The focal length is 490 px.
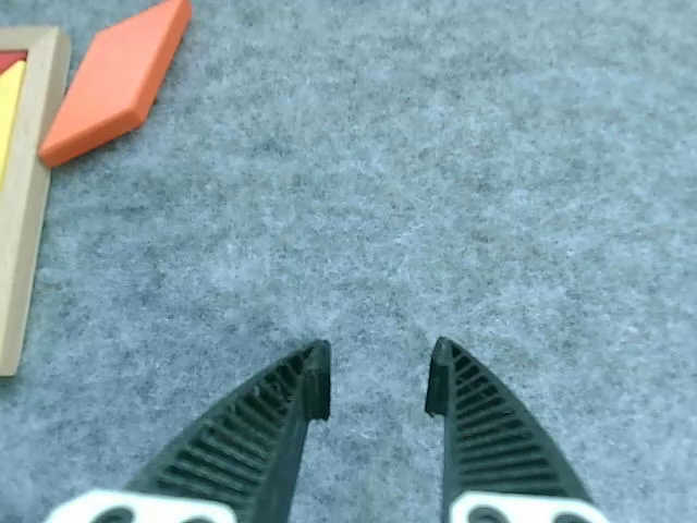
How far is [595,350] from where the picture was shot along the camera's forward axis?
143mm

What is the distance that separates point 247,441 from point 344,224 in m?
0.081

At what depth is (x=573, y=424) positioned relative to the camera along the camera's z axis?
0.138 metres

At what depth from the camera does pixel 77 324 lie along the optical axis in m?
0.153

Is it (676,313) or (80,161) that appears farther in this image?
(80,161)

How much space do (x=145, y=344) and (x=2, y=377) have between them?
4.5 centimetres

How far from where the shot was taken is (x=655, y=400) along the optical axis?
5.46 inches

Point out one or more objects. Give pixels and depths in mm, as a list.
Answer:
- orange parallelogram [113, 82]: 165 mm

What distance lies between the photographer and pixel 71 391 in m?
0.147

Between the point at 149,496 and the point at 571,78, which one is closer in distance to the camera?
the point at 149,496

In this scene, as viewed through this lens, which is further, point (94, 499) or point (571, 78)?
point (571, 78)

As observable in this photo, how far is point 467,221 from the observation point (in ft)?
0.509

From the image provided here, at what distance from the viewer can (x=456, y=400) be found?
10.0cm

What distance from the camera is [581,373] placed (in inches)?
5.58

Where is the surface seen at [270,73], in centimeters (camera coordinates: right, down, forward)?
(-3.2, -6.6, 17.3)

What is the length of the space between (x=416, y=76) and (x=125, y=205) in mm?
107

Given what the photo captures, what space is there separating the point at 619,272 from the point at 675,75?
2.91 inches

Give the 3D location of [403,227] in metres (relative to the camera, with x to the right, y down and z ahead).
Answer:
(0.013, -0.011, 0.156)
